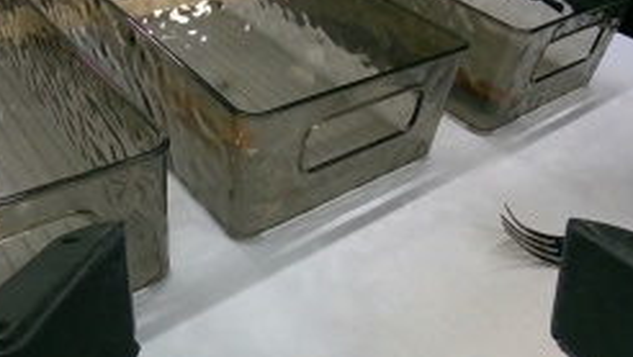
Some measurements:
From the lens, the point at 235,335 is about 23.7 cm away.
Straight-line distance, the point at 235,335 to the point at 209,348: 1.3 cm.
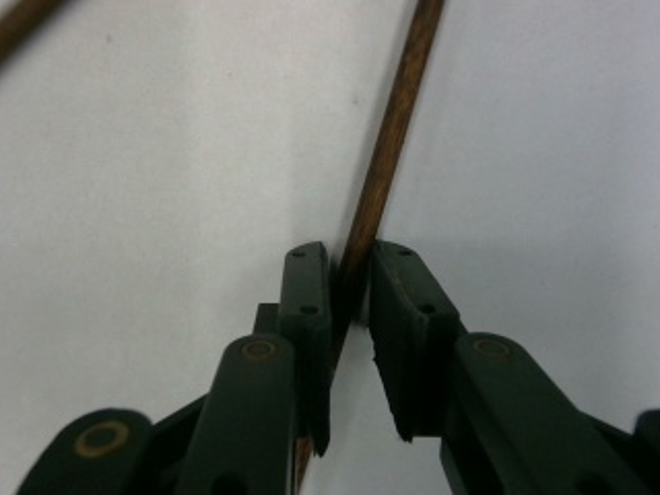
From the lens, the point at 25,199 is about 10.4 cm away.
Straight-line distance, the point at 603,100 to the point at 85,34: 11.7 cm.
